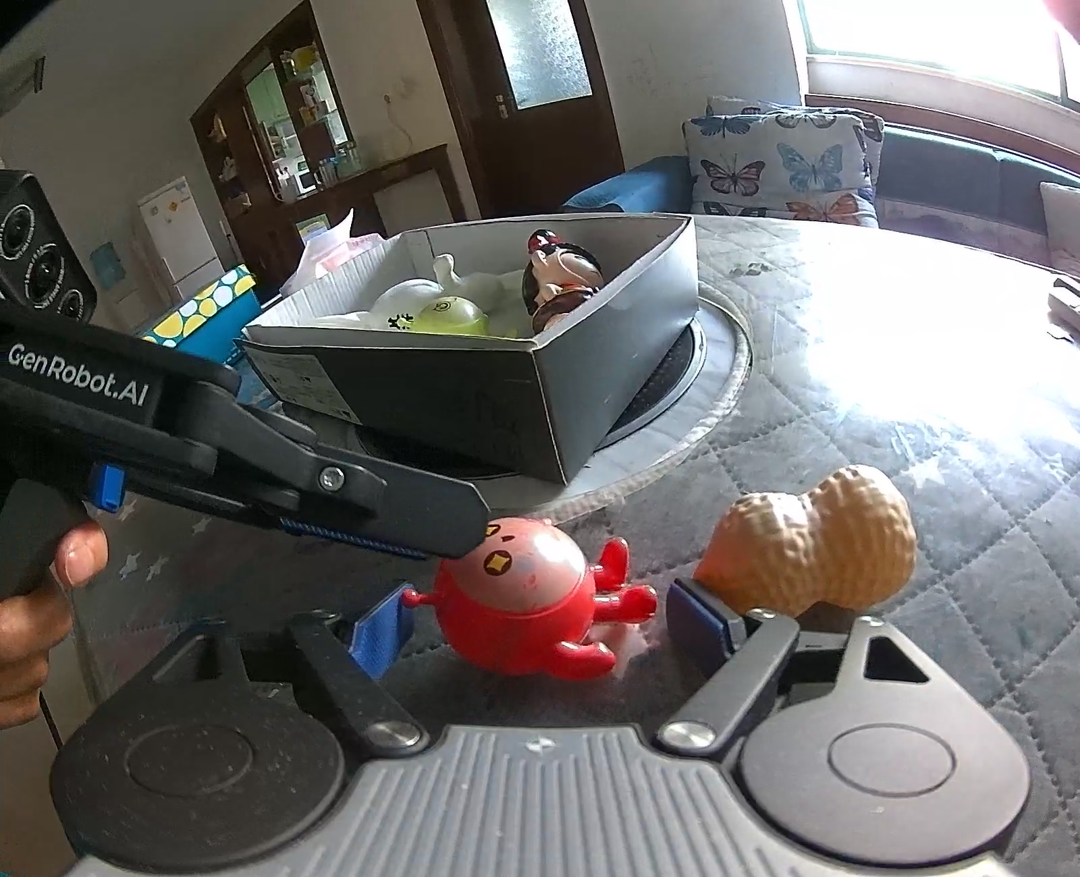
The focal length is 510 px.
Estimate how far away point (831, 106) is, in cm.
128.4
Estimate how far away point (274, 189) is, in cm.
332.2
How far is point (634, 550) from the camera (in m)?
0.188
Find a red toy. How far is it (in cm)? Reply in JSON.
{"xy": [519, 604], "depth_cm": 12.5}
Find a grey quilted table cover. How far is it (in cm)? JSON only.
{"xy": [912, 357], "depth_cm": 23.3}
